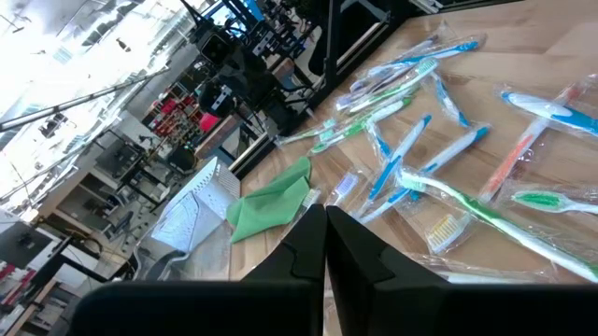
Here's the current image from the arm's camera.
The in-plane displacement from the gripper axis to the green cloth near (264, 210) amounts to 7.0 cm left and 17.3 cm down.
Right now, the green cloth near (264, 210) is 39.1 cm from the gripper tips.
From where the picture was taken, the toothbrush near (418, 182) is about 29.9 cm away.
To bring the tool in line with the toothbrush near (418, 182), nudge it right.
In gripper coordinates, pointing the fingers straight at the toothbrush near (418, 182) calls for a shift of 10.5 cm right and 5.8 cm down.
